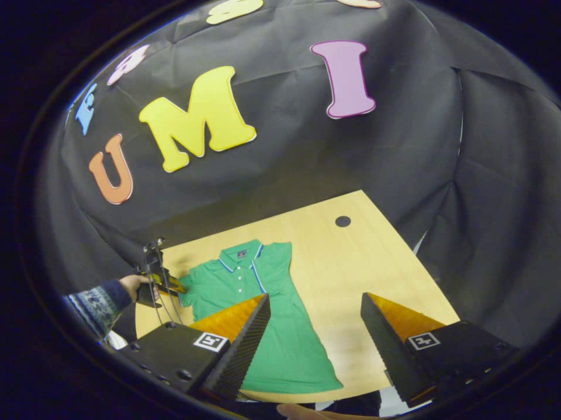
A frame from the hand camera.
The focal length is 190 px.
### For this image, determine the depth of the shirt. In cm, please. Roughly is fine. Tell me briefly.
I'd estimate 36 centimetres.

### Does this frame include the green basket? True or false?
False

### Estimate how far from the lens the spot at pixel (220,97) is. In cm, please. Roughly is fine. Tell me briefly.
The spot at pixel (220,97) sits about 42 centimetres away.

